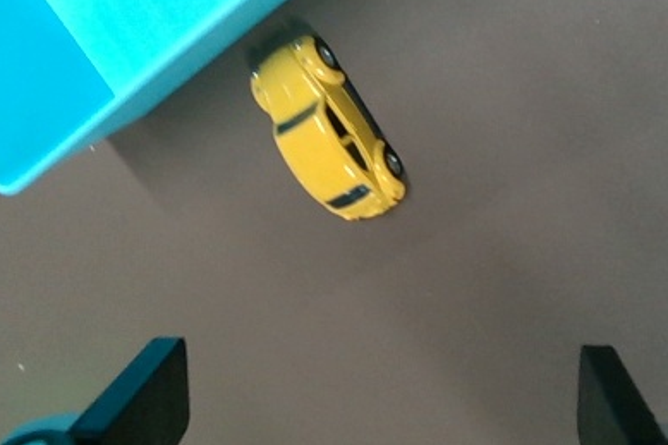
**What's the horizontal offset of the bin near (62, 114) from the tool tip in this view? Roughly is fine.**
Left 20 cm

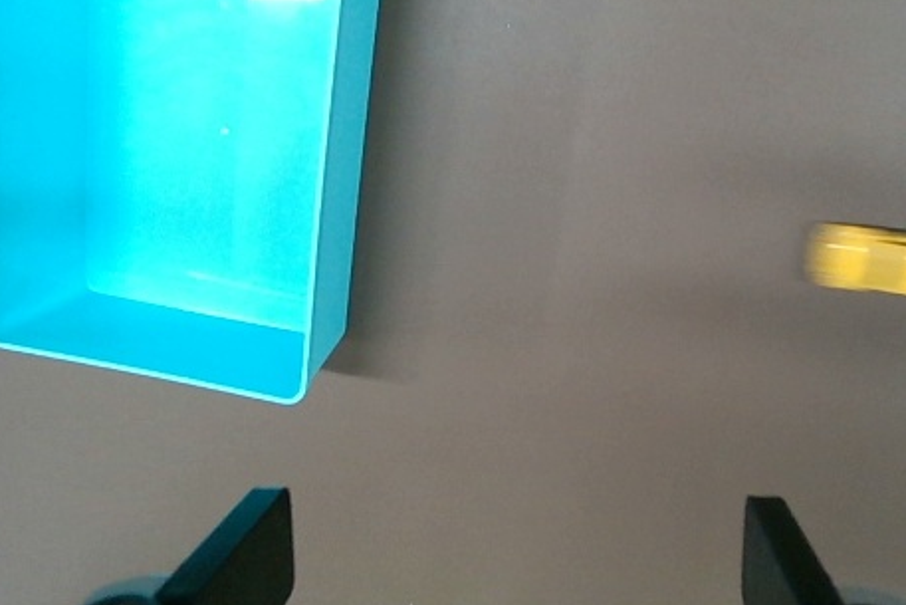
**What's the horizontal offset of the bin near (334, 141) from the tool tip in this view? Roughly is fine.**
Left 15 cm

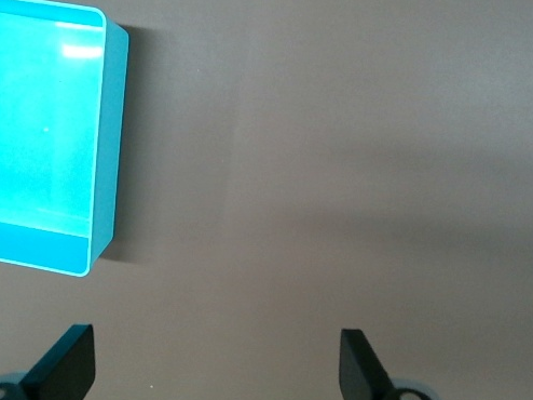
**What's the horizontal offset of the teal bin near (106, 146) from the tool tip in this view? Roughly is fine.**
Left 17 cm

